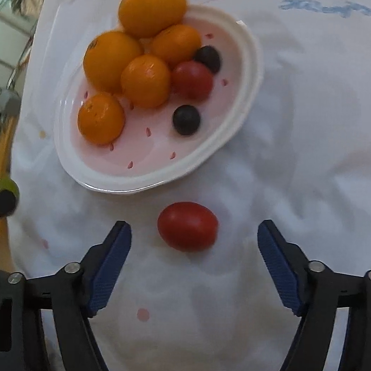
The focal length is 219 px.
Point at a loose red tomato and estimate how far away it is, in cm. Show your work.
Location: (187, 225)
Edges: (184, 252), (190, 201)
Size in the image = √((190 - 184)² + (252 - 201)²) = 51 px
Real size ≈ 3.1 cm
Depth = focal length × real size / size in the image = 219 × 3.1 / 51 = 13.3 cm
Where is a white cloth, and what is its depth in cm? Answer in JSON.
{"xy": [345, 144], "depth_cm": 11.5}
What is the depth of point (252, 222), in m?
0.13
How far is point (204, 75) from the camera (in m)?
0.15
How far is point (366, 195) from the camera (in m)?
0.10
